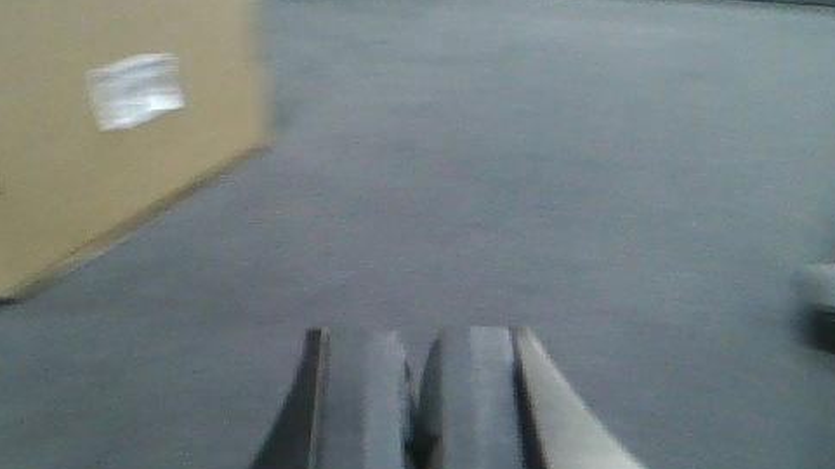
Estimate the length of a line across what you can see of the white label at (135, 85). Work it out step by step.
Physical size ≈ 4.3 cm
Opposite edges: (127, 57), (146, 122)
Apparent size = √((146 − 127)² + (122 − 57)²) = 68 px
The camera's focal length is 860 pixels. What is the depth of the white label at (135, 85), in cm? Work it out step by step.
Depth = focal length × physical size ÷ apparent size = 860 × 4.3 ÷ 68 = 54.4 cm
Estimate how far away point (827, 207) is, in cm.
48.8
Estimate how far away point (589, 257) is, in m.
0.442
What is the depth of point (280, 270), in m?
0.437
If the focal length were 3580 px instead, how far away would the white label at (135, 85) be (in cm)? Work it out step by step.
Depth = focal length × physical size ÷ apparent size = 3580 × 4.3 ÷ 68 = 226.4 cm
